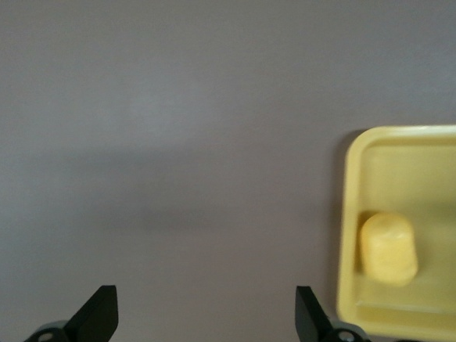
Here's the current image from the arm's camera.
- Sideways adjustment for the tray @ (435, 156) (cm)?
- right by 25.8 cm
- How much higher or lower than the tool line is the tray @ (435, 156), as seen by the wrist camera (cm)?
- up by 8.6 cm
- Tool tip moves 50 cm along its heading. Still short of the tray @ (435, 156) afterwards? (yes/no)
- no
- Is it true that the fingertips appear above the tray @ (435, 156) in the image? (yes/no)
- no
